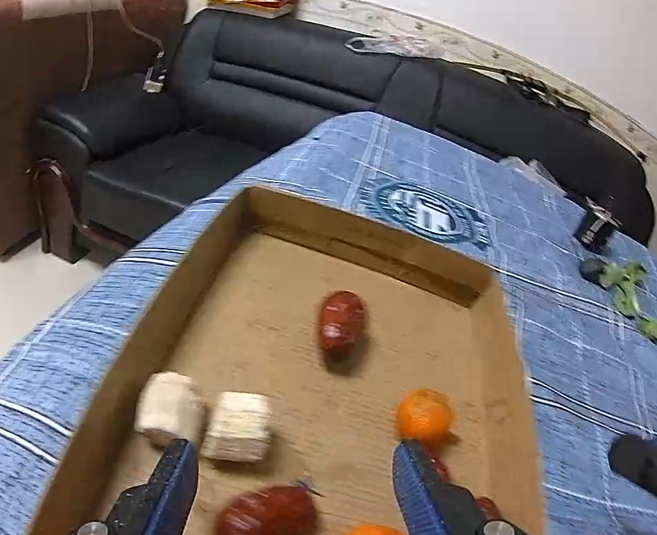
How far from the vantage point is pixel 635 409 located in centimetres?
29.9

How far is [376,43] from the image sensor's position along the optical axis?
131.4 cm

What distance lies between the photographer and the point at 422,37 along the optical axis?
1.425m

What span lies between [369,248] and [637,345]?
0.330 m

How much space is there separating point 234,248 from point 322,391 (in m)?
0.129

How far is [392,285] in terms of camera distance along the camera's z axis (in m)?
0.321

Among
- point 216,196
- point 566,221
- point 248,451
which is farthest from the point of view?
point 566,221

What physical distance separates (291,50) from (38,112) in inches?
34.11

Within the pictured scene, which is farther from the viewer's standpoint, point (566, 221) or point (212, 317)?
point (566, 221)

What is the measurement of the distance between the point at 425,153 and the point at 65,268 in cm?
127.1

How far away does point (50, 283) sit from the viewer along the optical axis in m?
1.236

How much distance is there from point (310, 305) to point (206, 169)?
1.044m

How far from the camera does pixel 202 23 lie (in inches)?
54.94

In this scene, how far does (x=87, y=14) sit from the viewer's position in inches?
42.01

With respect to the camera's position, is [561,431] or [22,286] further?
[22,286]

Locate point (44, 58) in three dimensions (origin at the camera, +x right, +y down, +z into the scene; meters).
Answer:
(-0.857, -0.704, 1.008)

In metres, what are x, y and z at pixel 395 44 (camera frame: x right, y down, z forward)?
(0.237, -0.768, 1.311)

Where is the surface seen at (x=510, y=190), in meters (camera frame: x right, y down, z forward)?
(0.293, -0.132, 0.640)

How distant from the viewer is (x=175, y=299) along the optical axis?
0.725 ft

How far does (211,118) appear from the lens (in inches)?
55.63

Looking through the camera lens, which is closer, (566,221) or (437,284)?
(437,284)

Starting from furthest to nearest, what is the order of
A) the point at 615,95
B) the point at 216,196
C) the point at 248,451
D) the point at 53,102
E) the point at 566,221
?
the point at 615,95
the point at 53,102
the point at 566,221
the point at 216,196
the point at 248,451

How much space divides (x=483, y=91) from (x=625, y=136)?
638 mm
